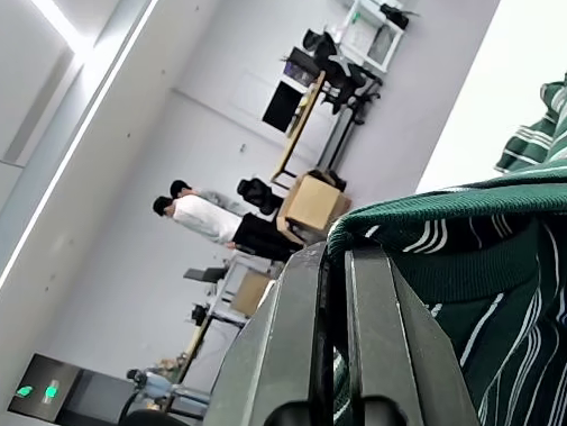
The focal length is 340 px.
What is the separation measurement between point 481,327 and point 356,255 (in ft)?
0.24

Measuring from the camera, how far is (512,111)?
393 millimetres

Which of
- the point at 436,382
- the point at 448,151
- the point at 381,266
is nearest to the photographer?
the point at 436,382

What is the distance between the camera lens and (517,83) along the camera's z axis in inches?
15.93

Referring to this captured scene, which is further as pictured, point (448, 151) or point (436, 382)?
point (448, 151)

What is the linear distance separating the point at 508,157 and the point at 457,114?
0.753ft

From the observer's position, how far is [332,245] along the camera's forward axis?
85 mm

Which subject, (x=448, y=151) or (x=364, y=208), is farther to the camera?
(x=448, y=151)

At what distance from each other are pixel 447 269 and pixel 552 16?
465 millimetres

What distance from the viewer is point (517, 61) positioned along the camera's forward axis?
1.376 feet

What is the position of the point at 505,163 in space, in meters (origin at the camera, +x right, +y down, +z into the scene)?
(0.220, -0.049, 0.318)

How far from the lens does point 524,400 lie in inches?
5.40

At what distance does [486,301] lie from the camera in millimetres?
112

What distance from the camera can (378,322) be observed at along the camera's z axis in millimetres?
61

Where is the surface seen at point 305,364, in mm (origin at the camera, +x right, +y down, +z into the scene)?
(4, 26, 57)

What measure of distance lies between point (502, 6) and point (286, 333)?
660 mm

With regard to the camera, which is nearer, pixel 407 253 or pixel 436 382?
pixel 436 382

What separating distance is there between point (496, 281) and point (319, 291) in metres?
0.08

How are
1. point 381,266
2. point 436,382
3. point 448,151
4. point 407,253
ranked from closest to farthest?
1. point 436,382
2. point 381,266
3. point 407,253
4. point 448,151

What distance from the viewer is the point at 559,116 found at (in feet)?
0.87

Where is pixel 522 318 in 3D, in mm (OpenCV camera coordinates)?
(92, 40, 119)

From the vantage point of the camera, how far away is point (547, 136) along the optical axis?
0.28 metres

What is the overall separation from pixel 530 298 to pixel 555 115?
25.0 centimetres
